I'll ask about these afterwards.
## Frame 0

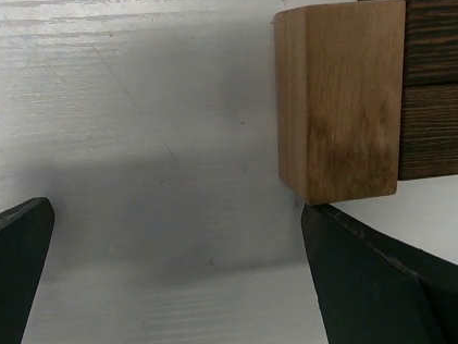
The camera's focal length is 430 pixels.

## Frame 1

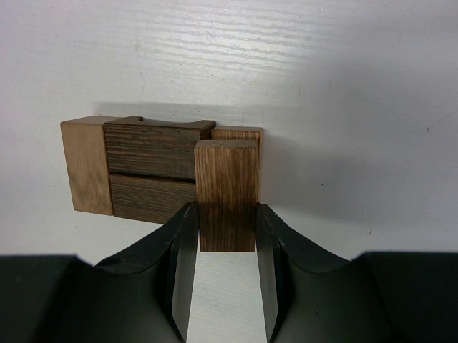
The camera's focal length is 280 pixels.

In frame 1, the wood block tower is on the left.
